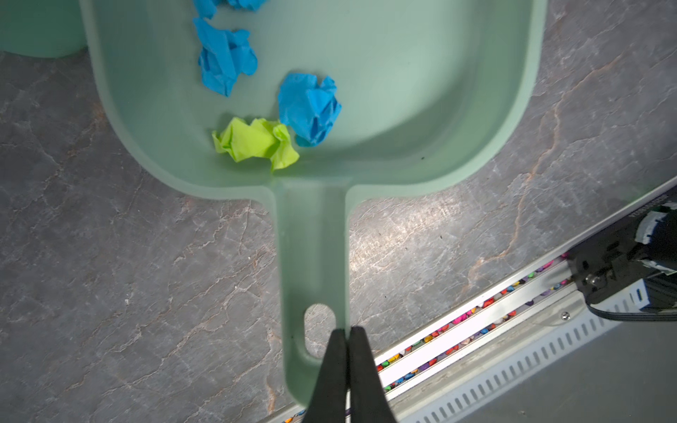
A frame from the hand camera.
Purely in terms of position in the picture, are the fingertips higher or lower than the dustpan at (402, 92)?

Lower.

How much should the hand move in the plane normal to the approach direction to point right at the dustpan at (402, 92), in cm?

2.9cm to the right and 8.3cm up.

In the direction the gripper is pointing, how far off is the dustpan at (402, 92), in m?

Approximately 0.060m.

